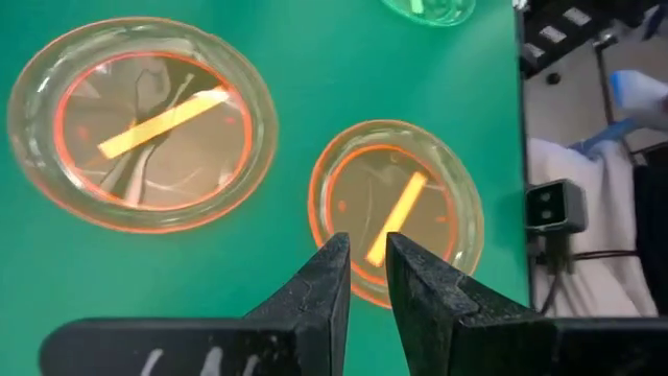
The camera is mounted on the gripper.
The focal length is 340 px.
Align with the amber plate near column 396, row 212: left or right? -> right
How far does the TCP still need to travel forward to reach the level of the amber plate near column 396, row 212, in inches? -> 7
